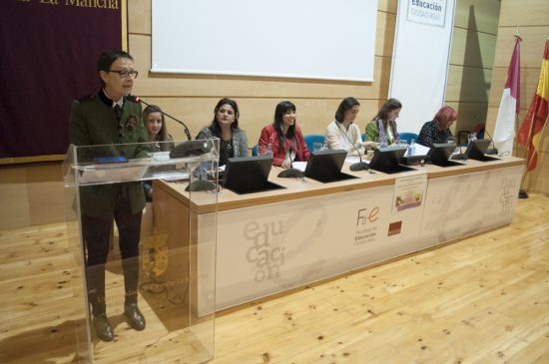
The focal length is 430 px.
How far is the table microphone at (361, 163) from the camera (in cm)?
297.4
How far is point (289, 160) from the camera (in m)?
2.676
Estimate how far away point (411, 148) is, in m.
3.470
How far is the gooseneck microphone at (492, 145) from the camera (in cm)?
381.7
